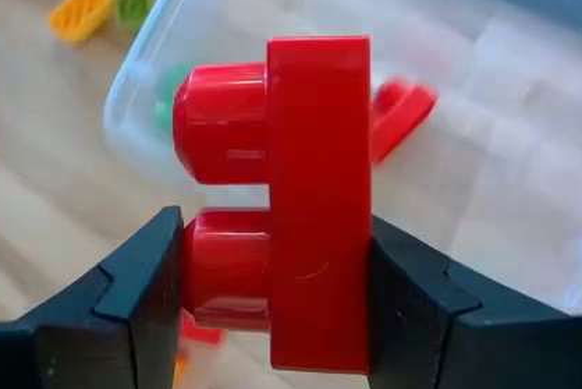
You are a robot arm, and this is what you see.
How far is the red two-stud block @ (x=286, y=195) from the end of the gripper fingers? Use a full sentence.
The red two-stud block @ (x=286, y=195) lies roughly 0.026m from the fingertips.
